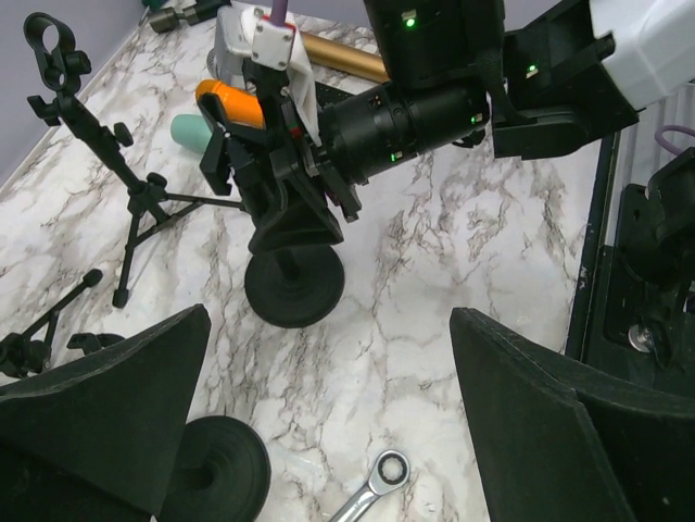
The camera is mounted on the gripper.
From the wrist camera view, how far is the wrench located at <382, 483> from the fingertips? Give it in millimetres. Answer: 293
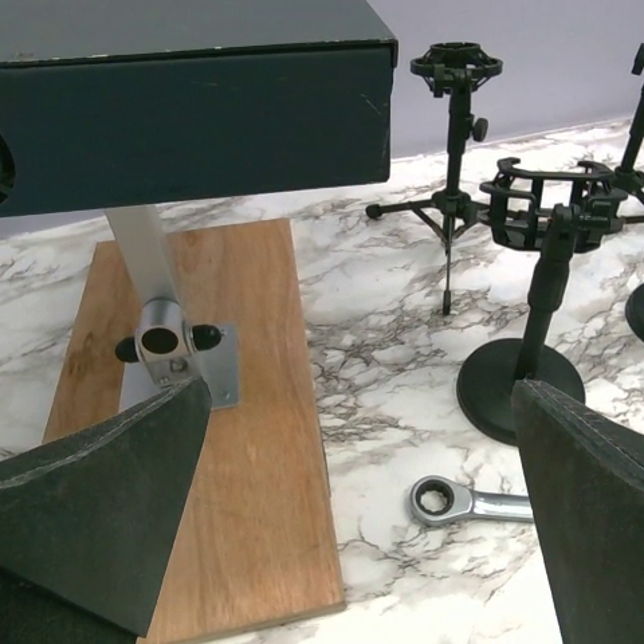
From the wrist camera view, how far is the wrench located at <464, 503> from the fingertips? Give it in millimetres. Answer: 267
